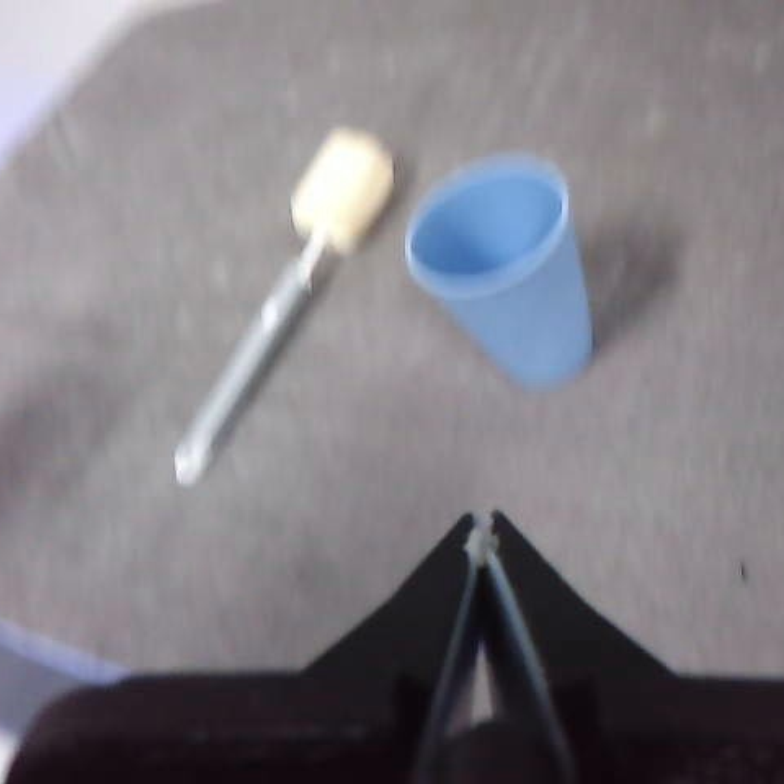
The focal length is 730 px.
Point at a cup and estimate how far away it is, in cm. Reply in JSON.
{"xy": [490, 240], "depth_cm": 38.1}
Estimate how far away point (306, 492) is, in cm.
42.9
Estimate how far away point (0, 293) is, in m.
0.67
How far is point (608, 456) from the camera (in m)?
0.38
